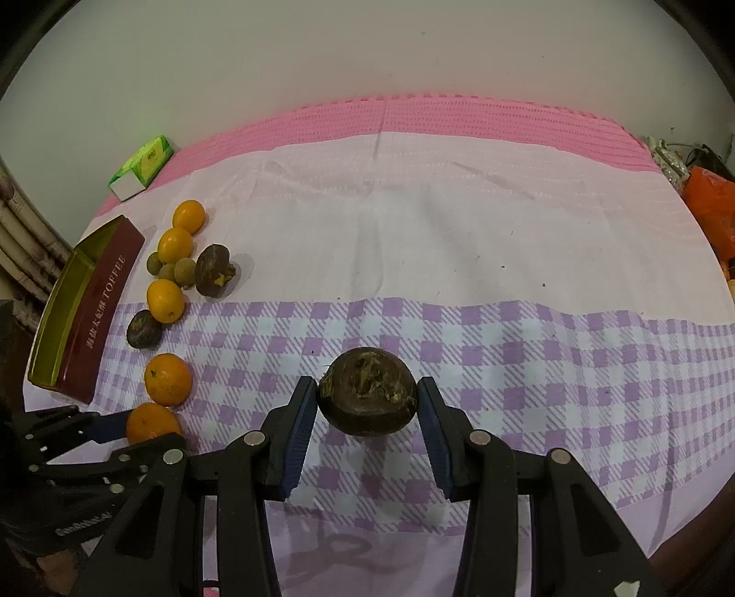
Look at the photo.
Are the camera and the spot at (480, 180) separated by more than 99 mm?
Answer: yes
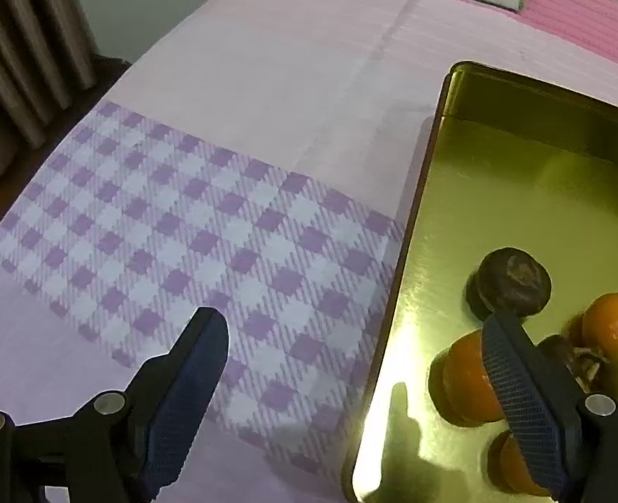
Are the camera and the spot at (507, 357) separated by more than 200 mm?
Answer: no
